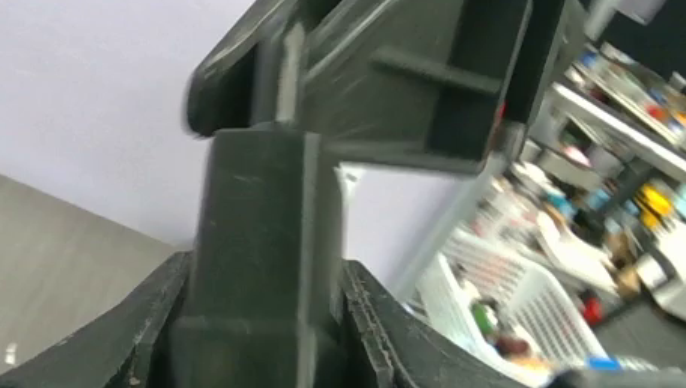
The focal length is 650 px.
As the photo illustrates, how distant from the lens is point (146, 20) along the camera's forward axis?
0.769 metres

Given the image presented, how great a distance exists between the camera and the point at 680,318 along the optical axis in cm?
405.7

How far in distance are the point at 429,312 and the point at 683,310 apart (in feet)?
11.623

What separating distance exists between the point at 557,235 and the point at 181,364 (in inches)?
57.86

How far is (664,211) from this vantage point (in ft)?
14.780

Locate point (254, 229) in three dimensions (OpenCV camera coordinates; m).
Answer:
(-0.014, 0.006, 0.103)

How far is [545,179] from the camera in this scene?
1.396 meters

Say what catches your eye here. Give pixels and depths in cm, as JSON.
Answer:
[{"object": "dark block", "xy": [262, 244], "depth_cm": 10.1}]

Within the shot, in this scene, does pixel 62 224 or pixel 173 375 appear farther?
pixel 62 224

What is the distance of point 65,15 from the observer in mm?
758

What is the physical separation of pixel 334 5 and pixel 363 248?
796 millimetres

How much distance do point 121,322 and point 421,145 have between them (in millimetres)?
92

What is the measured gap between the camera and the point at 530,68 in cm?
17.3

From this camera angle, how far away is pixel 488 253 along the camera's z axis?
1154 mm

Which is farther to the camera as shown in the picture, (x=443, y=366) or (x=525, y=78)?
(x=525, y=78)

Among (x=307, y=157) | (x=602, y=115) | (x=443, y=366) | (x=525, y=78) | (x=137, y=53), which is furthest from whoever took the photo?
(x=602, y=115)

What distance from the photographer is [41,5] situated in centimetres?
74.9

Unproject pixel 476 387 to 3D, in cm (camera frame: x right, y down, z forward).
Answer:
(1.5, 2.2, 7.5)
